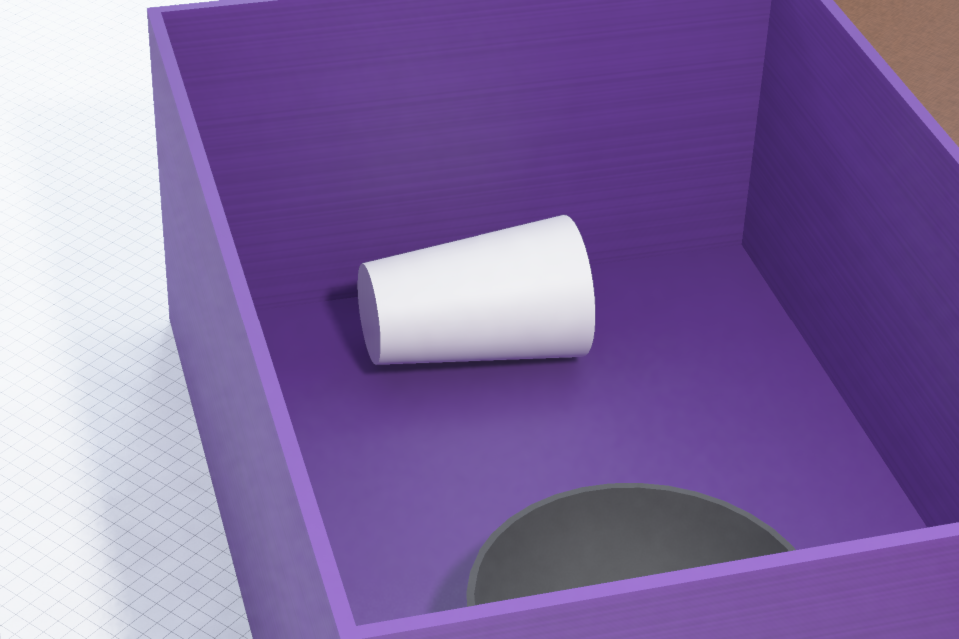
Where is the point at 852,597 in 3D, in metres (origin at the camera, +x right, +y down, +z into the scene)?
(0.118, 0.088, 0.667)

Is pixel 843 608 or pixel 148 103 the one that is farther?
pixel 148 103

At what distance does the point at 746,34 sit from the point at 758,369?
161 mm

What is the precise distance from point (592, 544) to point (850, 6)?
1849mm

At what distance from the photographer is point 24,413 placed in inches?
38.07

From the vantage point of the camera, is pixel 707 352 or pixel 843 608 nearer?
pixel 843 608

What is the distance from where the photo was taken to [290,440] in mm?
691

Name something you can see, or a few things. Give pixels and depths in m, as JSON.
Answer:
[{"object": "cup", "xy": [481, 299], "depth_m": 0.957}]

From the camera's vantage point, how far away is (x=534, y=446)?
0.95 meters

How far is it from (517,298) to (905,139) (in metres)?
0.19

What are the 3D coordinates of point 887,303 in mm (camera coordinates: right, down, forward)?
(178, -7, 925)

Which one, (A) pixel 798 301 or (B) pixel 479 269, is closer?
(B) pixel 479 269

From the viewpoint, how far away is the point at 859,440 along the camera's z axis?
37.92 inches

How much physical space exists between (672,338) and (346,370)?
15.9cm

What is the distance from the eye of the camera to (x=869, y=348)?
3.118ft

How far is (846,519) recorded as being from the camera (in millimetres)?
919

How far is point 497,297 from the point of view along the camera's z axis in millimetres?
958

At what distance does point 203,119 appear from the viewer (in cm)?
96.1
